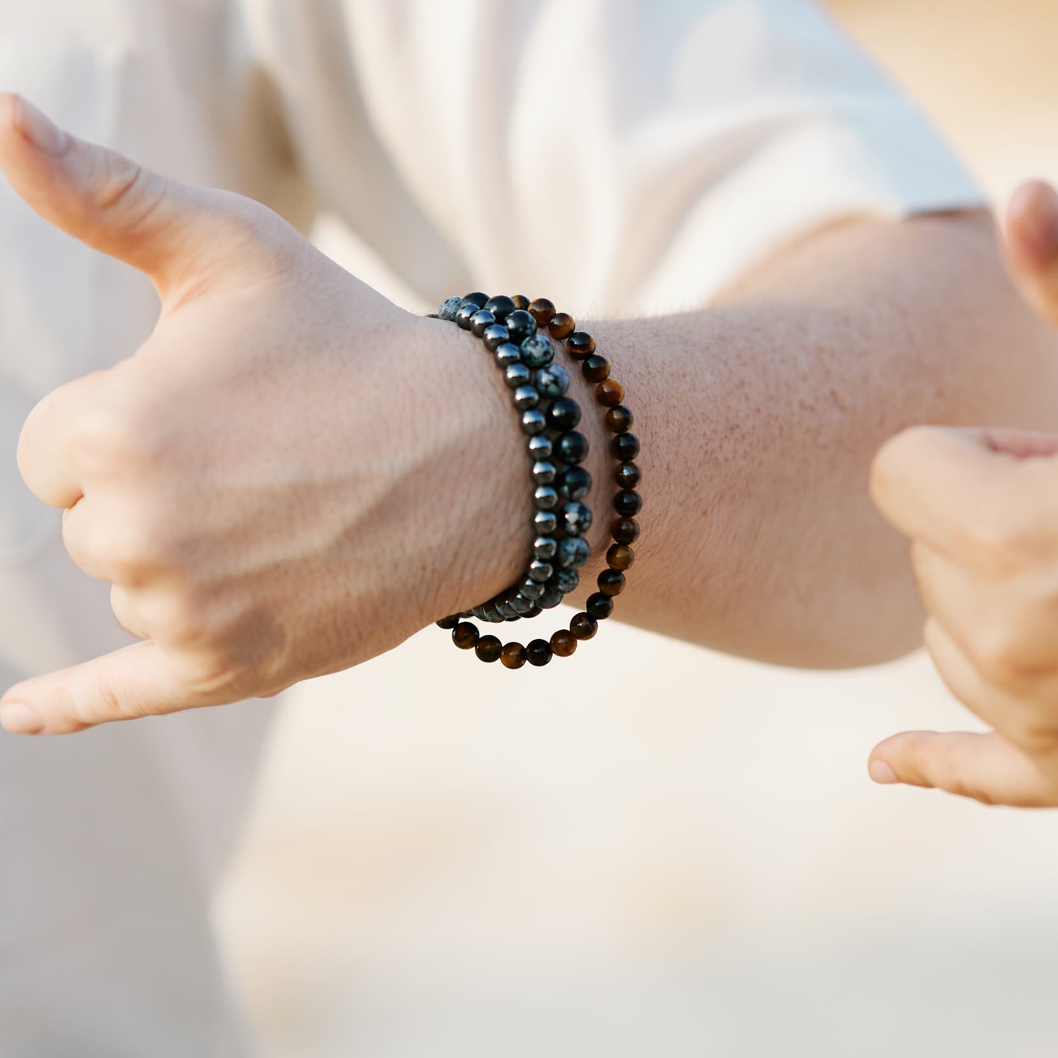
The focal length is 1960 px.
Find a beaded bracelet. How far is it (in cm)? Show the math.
Pixel: (573, 456)
Edges: (542, 666), (591, 336)
Apparent size = sqrt((591 - 542)^2 + (666 - 336)^2) = 334 px
Physical size ≈ 6.5 cm
Distance = focal length * physical size / apparent size = 1960 * 6.5 / 334 = 38.1 cm
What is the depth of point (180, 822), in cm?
50.1
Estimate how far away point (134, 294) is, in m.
0.491
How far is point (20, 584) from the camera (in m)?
0.467
